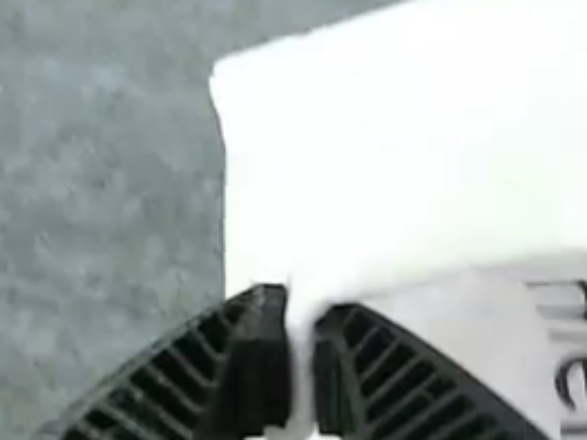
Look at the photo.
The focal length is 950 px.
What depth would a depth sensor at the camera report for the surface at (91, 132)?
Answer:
I'd estimate 21.2 centimetres.
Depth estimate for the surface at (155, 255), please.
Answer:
Depth: 20.8 centimetres.
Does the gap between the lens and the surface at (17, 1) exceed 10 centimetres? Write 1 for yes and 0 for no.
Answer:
1
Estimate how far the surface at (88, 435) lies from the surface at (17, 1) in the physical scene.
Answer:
Just about 14.7 centimetres.
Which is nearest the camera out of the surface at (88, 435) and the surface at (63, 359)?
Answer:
Going with the surface at (88, 435).
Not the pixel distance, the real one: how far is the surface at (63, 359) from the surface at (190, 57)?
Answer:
roughly 7.1 centimetres
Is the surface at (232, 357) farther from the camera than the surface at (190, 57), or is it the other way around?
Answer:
The surface at (190, 57) is farther.
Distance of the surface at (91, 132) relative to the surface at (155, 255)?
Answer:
About 3.1 centimetres.
